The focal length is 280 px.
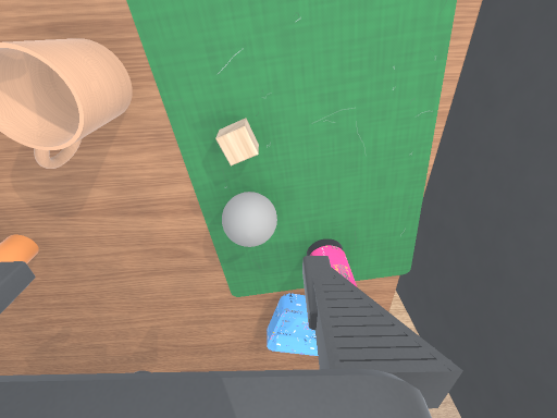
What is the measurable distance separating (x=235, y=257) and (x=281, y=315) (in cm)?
12.4

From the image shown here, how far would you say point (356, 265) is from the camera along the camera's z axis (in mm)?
434

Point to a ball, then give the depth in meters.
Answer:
(249,219), 0.302 meters

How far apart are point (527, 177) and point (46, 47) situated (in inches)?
27.78

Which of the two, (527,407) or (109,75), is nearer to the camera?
(109,75)

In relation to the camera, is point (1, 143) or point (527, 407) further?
point (527, 407)

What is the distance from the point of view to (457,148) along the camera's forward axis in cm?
69.7

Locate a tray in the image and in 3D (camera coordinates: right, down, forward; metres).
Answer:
(292, 328), at (0.025, 0.222, 0.513)

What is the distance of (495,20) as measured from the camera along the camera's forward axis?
22.18 inches

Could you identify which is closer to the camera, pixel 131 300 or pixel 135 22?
pixel 135 22

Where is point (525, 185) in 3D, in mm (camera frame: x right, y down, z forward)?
(463, -44, 516)

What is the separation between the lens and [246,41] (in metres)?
0.263

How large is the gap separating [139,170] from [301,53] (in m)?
0.225

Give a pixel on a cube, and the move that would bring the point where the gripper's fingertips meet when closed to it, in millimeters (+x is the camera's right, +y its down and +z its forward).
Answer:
(237, 142), offset (3, -92, 171)

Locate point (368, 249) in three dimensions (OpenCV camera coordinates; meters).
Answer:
(0.136, 0.062, 0.418)

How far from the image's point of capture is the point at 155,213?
364 millimetres

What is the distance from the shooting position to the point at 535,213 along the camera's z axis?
50.0 cm

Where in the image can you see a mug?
(50, 101)

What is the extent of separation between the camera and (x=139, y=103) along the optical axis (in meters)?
0.289

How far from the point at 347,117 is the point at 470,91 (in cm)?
52.8

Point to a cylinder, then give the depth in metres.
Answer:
(17, 248), 0.358 metres

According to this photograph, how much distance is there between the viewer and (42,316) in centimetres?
46.3
